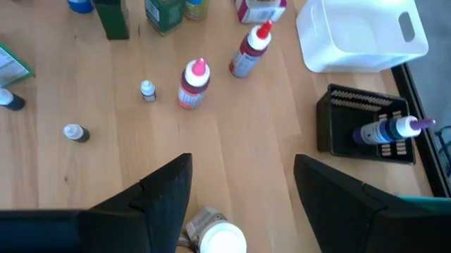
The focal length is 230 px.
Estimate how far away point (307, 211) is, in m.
0.093
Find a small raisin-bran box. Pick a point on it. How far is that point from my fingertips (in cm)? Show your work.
Where the fingertips would meet: pixel (247, 164), depth ≈ 10.9 cm
Small raisin-bran box: pixel (261, 15), depth ≈ 38.7 cm
Forward = object depth − fingertip depth = 38.7 − 10.9 = 27.8 cm
Right of the fingertips ≈ 5.1 cm
Down from the fingertips ≈ -20.6 cm
Distance = √(forward² + right² + down²) = √(27.8² + 5.1² + (-20.6)²) = 35.0 cm
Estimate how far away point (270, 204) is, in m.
0.344
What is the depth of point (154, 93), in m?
0.324
